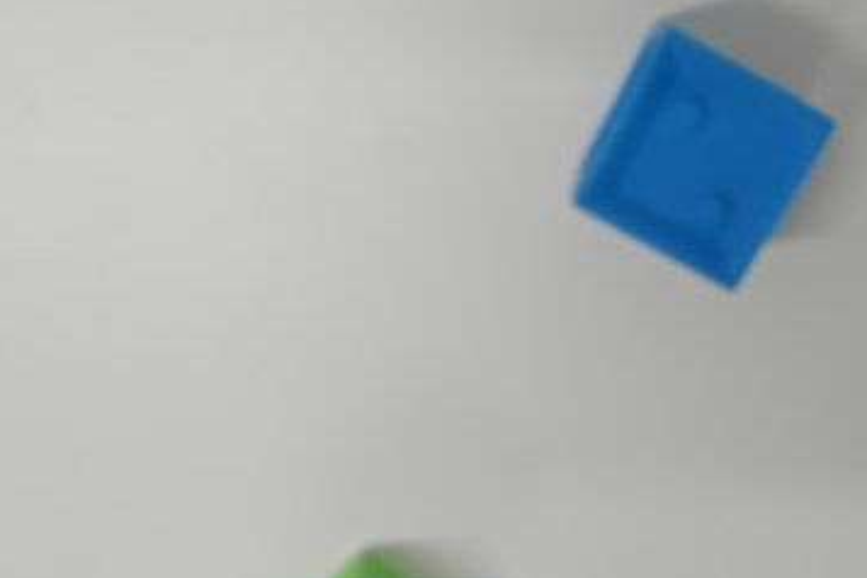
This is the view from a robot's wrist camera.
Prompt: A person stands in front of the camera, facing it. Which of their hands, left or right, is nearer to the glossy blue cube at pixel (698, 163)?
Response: Left.

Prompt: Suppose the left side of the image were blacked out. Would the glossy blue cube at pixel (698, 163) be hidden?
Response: No.

